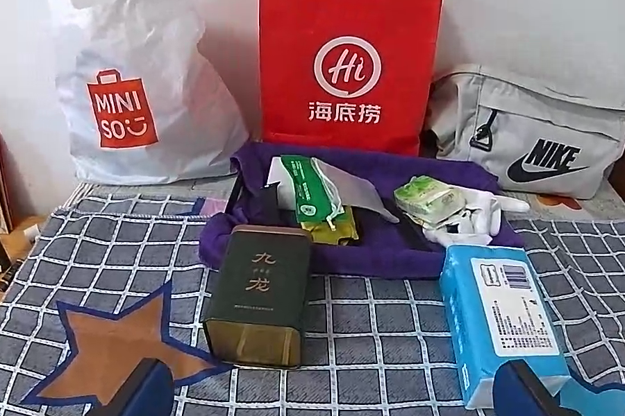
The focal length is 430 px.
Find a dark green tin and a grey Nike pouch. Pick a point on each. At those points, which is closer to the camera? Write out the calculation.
Dark green tin: at (261, 295), depth ≈ 34.6 cm
Grey Nike pouch: at (535, 139), depth ≈ 56.6 cm
Compare the depths: 34.6 < 56.6
Closer: dark green tin
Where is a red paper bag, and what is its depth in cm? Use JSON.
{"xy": [347, 62], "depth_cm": 51.4}
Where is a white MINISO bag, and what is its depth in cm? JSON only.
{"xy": [131, 84], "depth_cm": 42.5}
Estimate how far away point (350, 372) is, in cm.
36.7
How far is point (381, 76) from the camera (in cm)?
52.8
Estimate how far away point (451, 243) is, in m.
0.466
